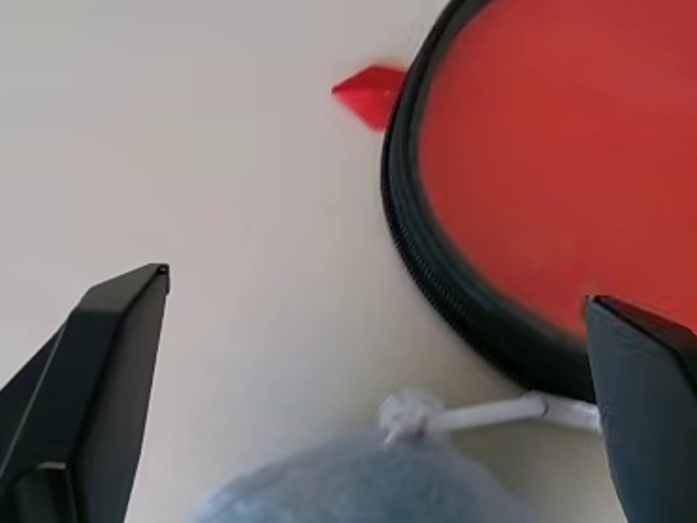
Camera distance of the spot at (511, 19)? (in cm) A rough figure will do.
~26 cm.
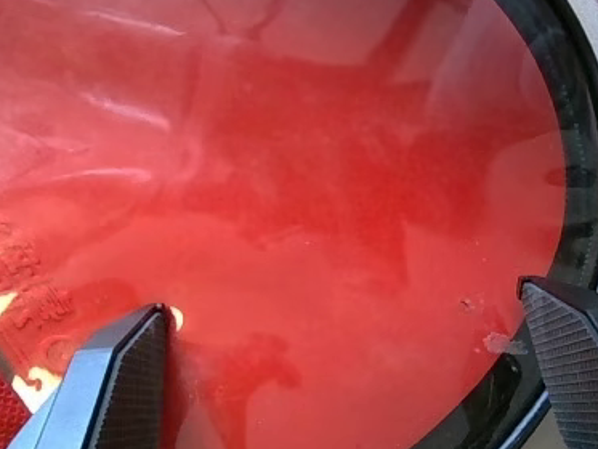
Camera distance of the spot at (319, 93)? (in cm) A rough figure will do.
~16 cm.
